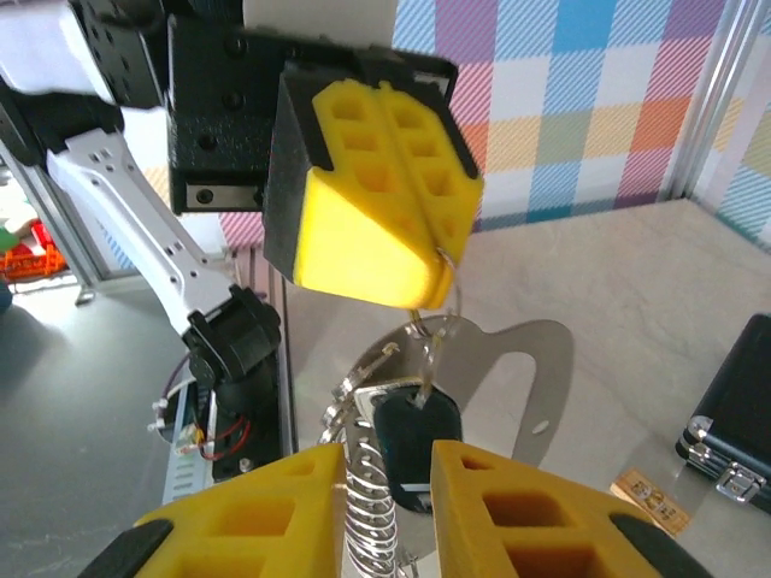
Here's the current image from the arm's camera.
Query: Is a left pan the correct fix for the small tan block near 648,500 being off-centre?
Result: no
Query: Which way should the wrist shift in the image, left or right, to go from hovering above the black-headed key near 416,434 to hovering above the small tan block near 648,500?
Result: right
